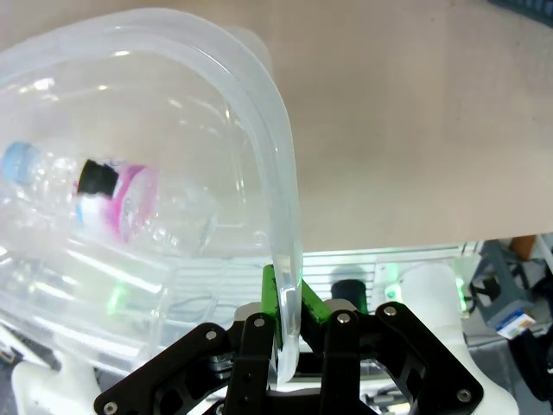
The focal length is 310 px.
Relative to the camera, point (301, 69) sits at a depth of 252 millimetres.
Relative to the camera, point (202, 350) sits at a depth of 94 millimetres.
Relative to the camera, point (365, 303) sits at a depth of 632 millimetres.
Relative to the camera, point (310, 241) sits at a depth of 386 millimetres.
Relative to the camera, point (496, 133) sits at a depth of 266 millimetres.
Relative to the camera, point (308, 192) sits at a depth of 338 millimetres.
